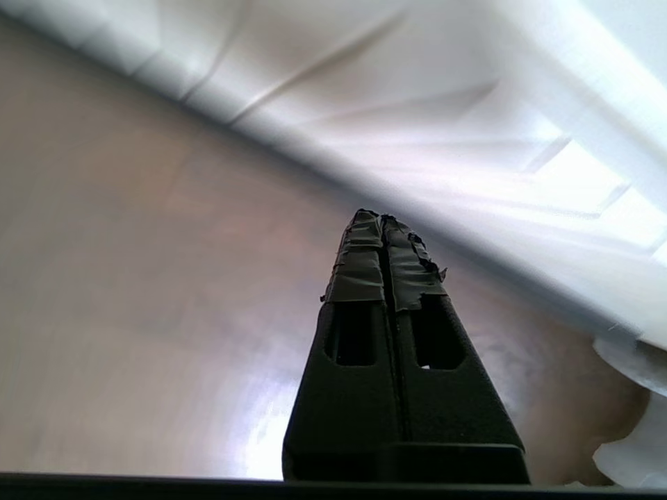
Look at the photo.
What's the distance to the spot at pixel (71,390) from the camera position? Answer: It's roughly 46.9 cm from the lens.
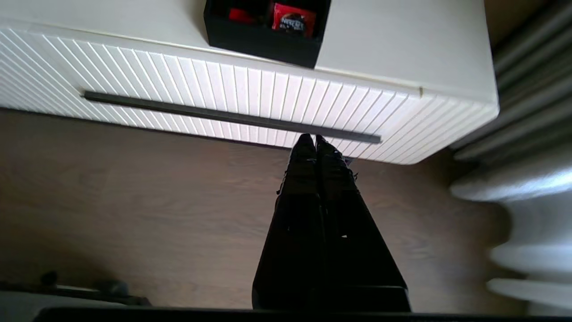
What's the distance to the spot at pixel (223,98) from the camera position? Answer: It's roughly 52.2 cm from the lens.
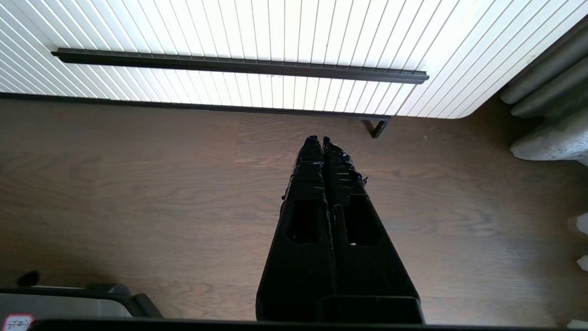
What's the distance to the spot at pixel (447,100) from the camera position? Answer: It's roughly 56.4 cm from the lens.
